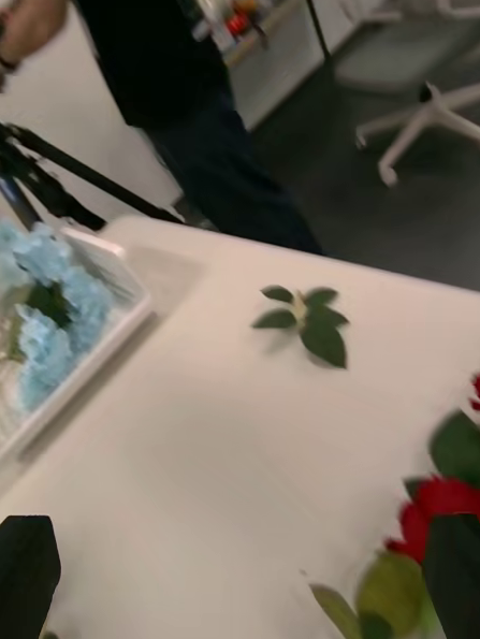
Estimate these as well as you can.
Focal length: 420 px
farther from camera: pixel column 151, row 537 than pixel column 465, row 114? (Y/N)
N
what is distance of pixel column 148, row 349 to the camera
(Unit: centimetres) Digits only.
64.2
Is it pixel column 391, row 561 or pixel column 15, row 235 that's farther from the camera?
pixel column 15, row 235
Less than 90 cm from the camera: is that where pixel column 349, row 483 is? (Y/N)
Y
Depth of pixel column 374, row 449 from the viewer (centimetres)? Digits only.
39.2
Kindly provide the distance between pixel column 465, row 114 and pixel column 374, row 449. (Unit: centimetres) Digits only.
196.3
